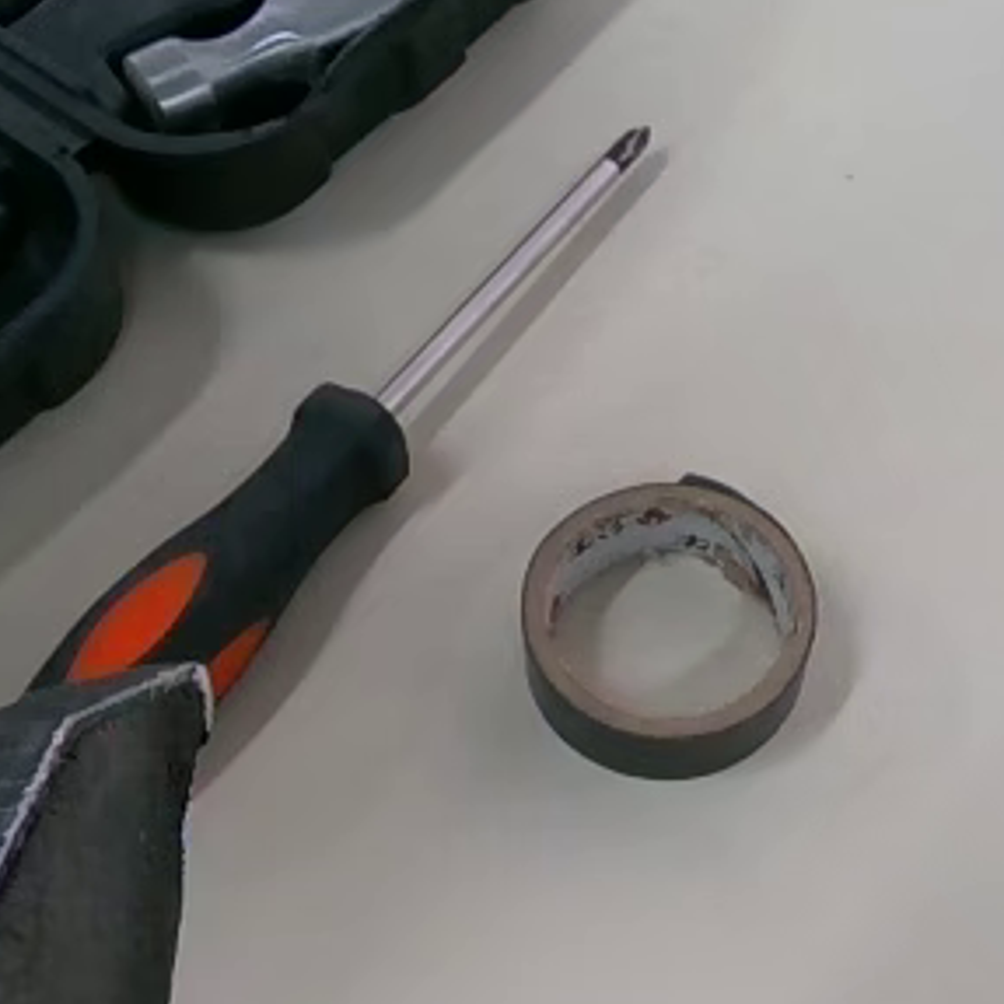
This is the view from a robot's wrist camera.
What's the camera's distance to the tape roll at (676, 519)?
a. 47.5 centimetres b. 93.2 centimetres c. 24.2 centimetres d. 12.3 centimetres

c

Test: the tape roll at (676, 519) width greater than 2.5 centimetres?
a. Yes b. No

a

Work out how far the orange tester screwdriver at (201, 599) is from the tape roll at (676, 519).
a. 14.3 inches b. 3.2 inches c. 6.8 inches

b

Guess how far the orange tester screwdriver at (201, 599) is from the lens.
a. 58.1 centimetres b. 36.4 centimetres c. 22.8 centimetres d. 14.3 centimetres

c

